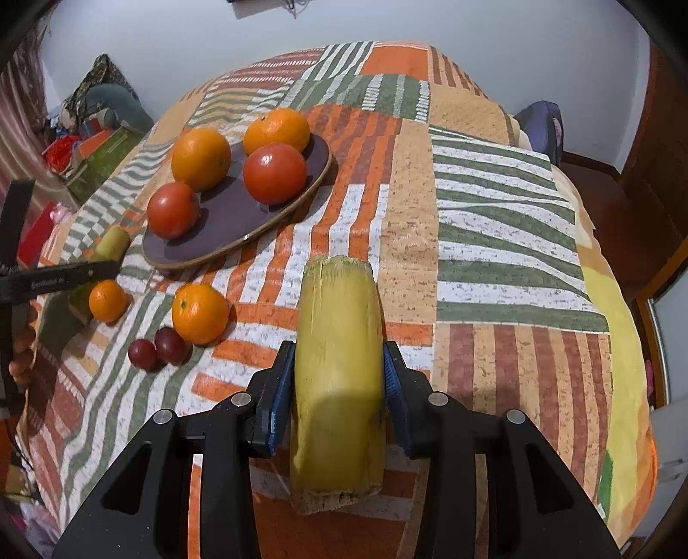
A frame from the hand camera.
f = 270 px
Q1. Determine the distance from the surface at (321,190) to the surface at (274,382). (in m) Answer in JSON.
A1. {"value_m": 0.152}

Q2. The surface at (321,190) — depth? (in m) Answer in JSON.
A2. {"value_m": 0.194}

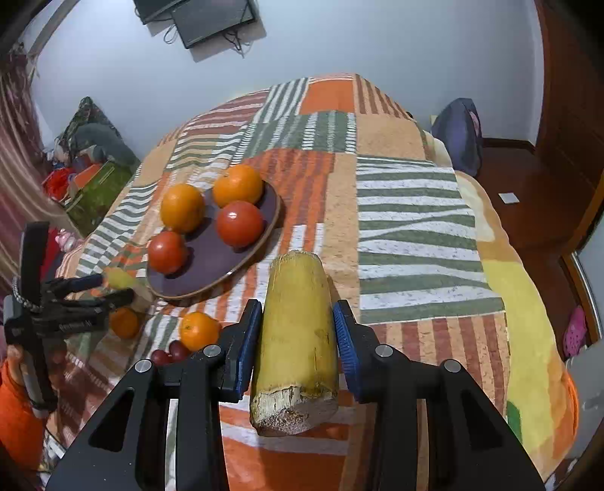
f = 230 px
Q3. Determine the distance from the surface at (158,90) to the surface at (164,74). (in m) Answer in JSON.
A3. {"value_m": 0.108}

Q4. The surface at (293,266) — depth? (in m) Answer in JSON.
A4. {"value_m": 0.123}

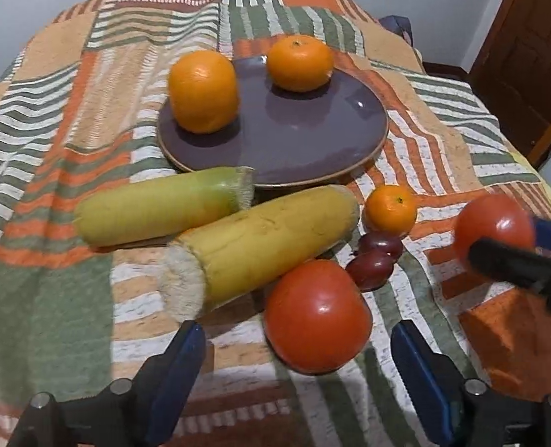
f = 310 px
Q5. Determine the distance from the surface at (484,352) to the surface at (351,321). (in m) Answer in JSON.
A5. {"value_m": 0.095}

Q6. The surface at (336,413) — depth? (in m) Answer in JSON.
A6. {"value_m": 0.120}

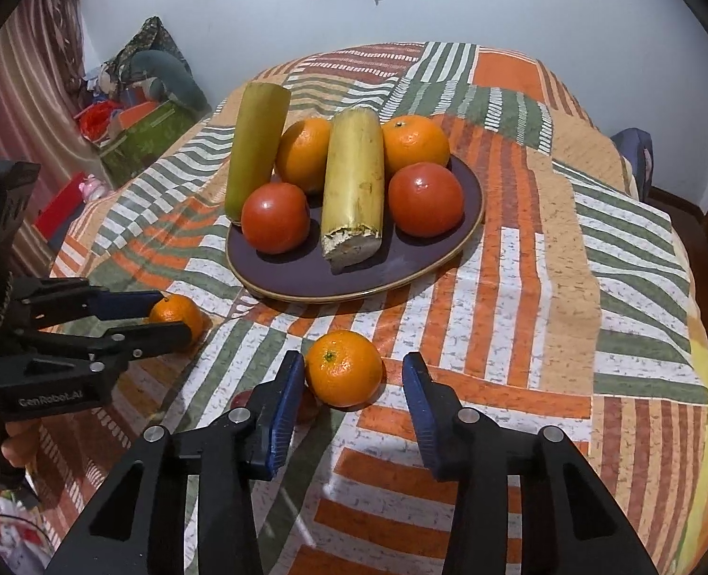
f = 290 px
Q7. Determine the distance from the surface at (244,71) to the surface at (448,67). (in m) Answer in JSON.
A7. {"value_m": 1.203}

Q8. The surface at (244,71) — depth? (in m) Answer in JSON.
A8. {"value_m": 1.066}

